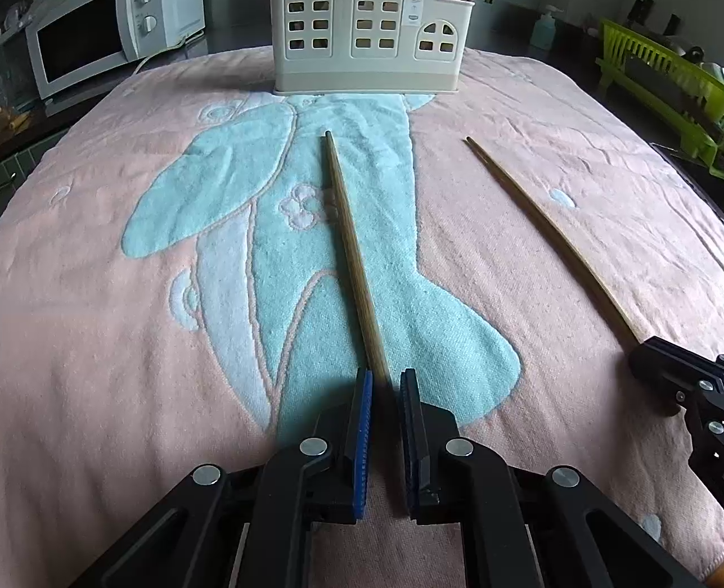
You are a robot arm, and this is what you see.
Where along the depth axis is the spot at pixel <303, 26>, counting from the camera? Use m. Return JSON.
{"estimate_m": 0.242}
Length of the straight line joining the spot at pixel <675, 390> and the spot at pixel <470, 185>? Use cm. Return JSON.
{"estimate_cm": 17.3}
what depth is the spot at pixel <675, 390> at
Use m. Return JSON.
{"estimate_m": 0.107}
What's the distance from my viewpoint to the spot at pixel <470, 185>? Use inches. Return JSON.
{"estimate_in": 8.2}
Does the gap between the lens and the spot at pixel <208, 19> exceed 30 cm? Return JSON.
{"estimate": true}
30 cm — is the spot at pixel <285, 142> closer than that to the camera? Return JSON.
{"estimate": true}
